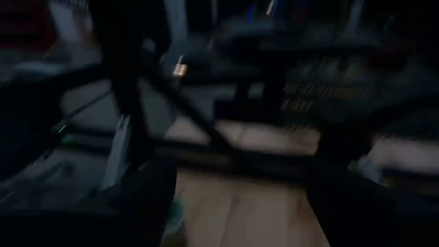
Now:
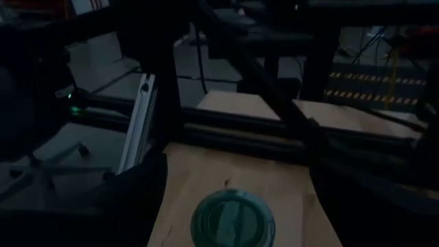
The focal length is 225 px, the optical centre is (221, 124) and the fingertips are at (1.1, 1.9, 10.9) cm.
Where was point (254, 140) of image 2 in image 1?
[204, 159]
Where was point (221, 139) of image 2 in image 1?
[180, 159]
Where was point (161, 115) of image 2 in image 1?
[135, 144]
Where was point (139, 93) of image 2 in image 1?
[117, 131]
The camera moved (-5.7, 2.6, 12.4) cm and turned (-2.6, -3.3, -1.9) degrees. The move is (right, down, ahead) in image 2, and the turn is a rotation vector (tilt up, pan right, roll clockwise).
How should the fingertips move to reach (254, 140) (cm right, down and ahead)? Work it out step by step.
Same point in image 1: (204, 159)
Lens distortion: small
Corrected for the turn = (204, 159) rotated by (2.6, 3.3, 1.9) degrees = (216, 148)
Shift in x = 216 - 254 = -38 px
Pixels from centre = 216 - 221 = -5 px
Depth = (focal length × move right - pixels from centre × move ahead) / shift = (225 × (-5.7) - (-5) × 12.4) / (-38) = (-1282.5 - (-62)) / (-38) = -1220.5 / (-38) = 32.1 cm
Right of the camera = (x - centre x) × depth / focal length = (254 - 221) × 32.1 / 225 = 4.7 cm
Down from the camera = (y - centre y) × depth / focal length = (140 - 124) × 32.1 / 225 = 2.3 cm
From the fingertips = (right, down, depth) - fingertips = (4.7, 2.3, 32.1) - (1.1, 1.9, 10.9) = (3.6, 0.4, 21.2) cm
If I closed now, would that point be between the fingertips? no
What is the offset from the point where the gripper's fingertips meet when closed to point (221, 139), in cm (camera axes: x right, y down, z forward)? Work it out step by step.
Same point in image 1: (180, 159)
Lens distortion: small
Corrected for the turn = (180, 159) rotated by (2.6, 3.3, 1.9) degrees = (193, 147)
Shift in x = 193 - 221 = -28 px
Pixels from centre = 193 - 221 = -28 px
Depth = (focal length × move right - pixels from centre × move ahead) / shift = (225 × (-5.7) - (-28) × 12.4) / (-28) = (-1282.5 - (-347.2)) / (-28) = -935.3 / (-28) = 33.4 cm
Right of the camera = (x - centre x) × depth / focal length = (221 - 221) × 33.4 / 225 = 0.0 cm
Down from the camera = (y - centre y) × depth / focal length = (139 - 124) × 33.4 / 225 = 2.2 cm
From the fingertips = (right, down, depth) - fingertips = (0.0, 2.2, 33.4) - (1.1, 1.9, 10.9) = (-1.1, 0.3, 22.5) cm
If I closed now, would that point be between the fingertips? no
